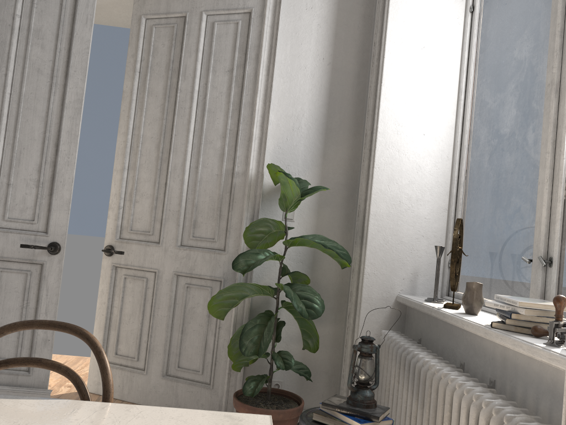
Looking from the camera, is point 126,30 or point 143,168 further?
point 126,30

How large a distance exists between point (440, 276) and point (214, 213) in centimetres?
145

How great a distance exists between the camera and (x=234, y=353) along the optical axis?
2.93m

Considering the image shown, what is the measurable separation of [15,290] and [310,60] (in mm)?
2356

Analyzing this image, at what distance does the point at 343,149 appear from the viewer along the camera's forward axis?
125 inches

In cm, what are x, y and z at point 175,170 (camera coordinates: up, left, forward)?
(31, 73, 331)

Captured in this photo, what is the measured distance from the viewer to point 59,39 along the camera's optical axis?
122 inches

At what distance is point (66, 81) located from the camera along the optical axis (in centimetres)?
311

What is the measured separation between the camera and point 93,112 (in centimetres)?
4105

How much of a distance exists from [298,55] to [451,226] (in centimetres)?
145

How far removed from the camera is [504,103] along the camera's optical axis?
7.91ft

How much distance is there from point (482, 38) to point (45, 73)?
265 cm

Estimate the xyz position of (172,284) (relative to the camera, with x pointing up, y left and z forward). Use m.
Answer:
(-0.45, 0.73, 3.24)

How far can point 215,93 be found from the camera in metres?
3.28

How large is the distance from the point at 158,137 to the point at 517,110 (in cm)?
225

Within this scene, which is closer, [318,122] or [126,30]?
[318,122]

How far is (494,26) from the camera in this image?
103 inches

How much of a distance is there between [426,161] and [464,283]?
72cm

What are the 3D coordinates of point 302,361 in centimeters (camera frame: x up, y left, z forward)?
(-91, -12, 310)

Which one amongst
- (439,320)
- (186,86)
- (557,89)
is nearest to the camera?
(557,89)

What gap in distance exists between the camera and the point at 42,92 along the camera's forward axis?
309 cm

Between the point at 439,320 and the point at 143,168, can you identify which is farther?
the point at 143,168

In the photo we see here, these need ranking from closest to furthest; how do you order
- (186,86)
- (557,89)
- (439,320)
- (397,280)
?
(557,89) < (439,320) < (397,280) < (186,86)
